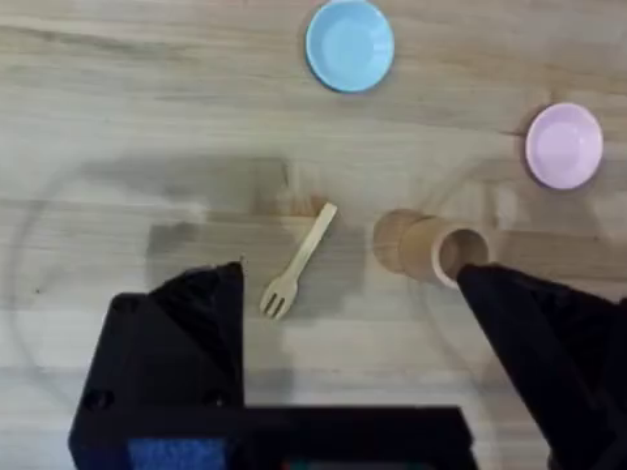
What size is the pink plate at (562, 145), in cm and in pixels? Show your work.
Actual size ≈ 7.9 cm
Opposite edges: (563, 103), (563, 188)
Size in pixels = 188 - 103 = 85 px
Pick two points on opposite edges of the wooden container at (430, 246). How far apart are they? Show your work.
Actual size ≈ 5.7 cm
Opposite edges: (422, 279), (438, 216)
Size in pixels = √((438 - 422)² + (279 - 216)²) = 65 px
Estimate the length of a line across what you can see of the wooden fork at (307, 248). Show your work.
Actual size ≈ 11.6 cm
Opposite edges: (267, 316), (333, 205)
Size in pixels = √((333 - 267)² + (316 - 205)²) = 129 px
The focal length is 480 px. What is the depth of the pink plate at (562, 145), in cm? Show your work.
Depth = focal length × actual size / size in pixels = 480 × 7.9 / 85 = 44.6 cm
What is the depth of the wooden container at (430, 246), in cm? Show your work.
Depth = focal length × actual size / size in pixels = 480 × 5.7 / 65 = 42.1 cm
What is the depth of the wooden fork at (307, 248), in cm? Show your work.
Depth = focal length × actual size / size in pixels = 480 × 11.6 / 129 = 43.2 cm
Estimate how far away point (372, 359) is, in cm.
44.5
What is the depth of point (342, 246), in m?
0.434
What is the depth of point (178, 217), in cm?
41.2
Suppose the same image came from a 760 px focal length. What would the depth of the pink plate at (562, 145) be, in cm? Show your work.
Depth = focal length × actual size / size in pixels = 760 × 7.9 / 85 = 70.6 cm
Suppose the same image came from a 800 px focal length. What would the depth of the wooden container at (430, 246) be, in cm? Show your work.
Depth = focal length × actual size / size in pixels = 800 × 5.7 / 65 = 70.2 cm
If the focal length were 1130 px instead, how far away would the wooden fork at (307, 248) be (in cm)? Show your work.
Depth = focal length × actual size / size in pixels = 1130 × 11.6 / 129 = 101.6 cm
